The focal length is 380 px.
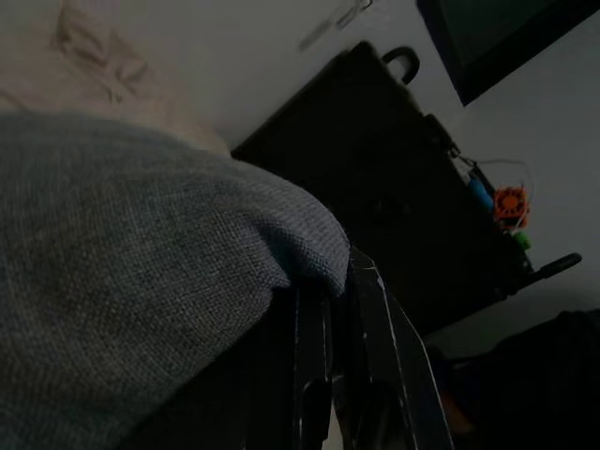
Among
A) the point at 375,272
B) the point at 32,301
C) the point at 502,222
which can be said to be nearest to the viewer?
the point at 32,301

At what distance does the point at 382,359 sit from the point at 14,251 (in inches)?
2.55

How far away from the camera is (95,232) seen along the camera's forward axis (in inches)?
2.48

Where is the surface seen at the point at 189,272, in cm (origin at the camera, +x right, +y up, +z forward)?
(-2.0, -0.8, 6.6)

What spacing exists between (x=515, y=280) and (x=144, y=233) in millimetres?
877

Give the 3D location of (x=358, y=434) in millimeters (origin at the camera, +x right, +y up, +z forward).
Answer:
(10, -37, 67)

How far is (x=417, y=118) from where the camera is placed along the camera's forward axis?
0.891 metres

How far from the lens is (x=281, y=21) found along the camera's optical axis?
2.636 ft

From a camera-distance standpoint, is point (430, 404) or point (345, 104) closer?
point (430, 404)

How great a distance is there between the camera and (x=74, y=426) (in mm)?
64

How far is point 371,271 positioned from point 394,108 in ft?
2.950

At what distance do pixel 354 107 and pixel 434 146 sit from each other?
0.722ft

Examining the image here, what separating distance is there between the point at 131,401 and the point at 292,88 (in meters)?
0.921

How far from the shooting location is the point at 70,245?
0.206 ft

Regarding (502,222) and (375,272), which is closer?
(375,272)

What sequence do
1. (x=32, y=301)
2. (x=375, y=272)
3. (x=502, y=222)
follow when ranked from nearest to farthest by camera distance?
(x=32, y=301)
(x=375, y=272)
(x=502, y=222)

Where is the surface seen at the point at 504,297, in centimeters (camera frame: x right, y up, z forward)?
(41.9, -15.4, 79.7)

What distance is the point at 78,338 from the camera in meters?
0.061

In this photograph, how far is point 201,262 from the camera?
67mm

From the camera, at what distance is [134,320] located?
63 millimetres

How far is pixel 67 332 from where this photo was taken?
61 millimetres
